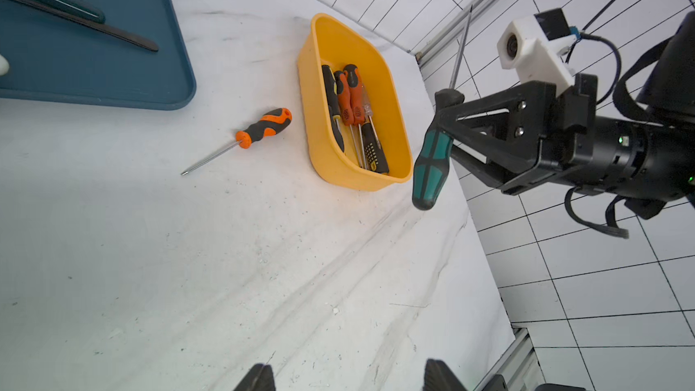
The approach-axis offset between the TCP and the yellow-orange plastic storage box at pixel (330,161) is 10.6 in.
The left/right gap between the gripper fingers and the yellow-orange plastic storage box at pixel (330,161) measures 0.5 in left.
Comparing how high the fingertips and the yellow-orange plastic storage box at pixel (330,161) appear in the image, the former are lower.
